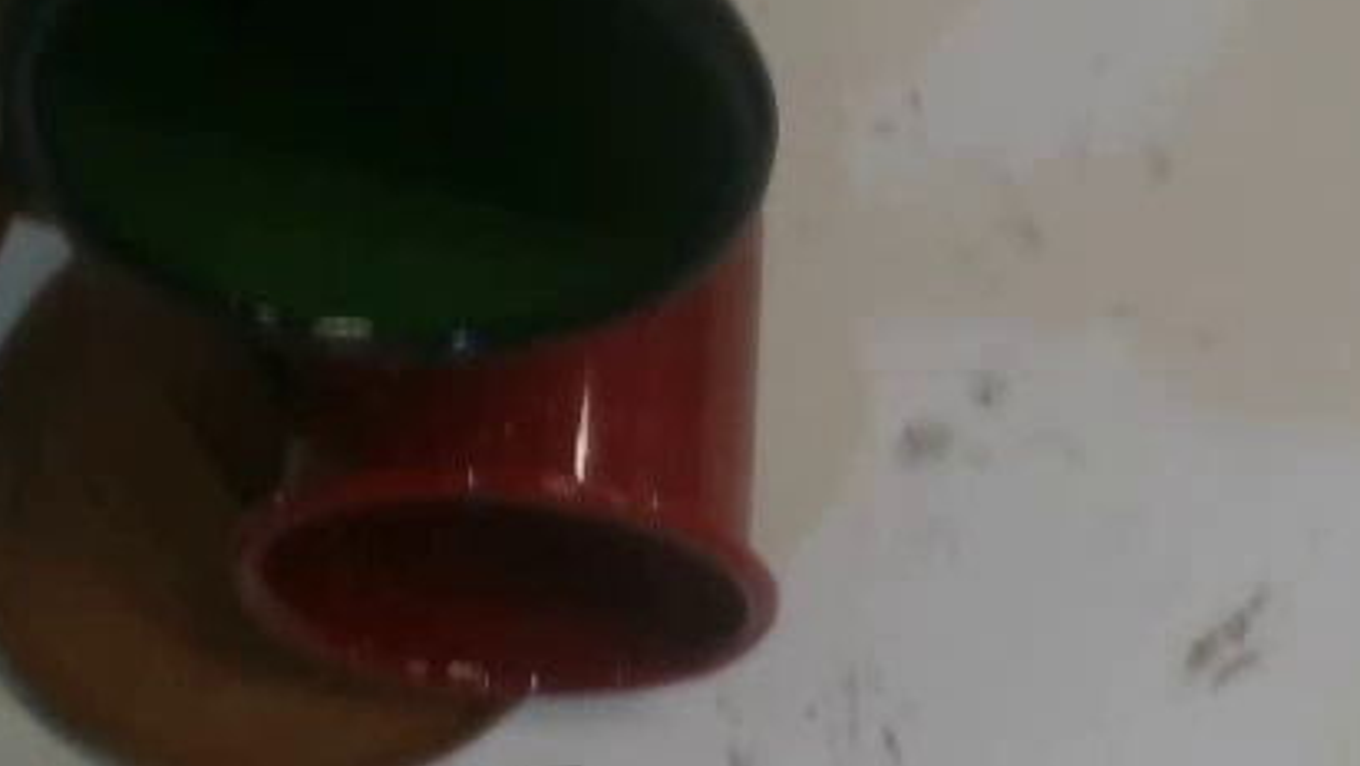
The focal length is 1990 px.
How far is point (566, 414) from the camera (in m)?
0.351
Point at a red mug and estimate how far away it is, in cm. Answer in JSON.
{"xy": [519, 467], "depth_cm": 34.5}
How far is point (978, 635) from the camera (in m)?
0.449
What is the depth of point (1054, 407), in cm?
47.0
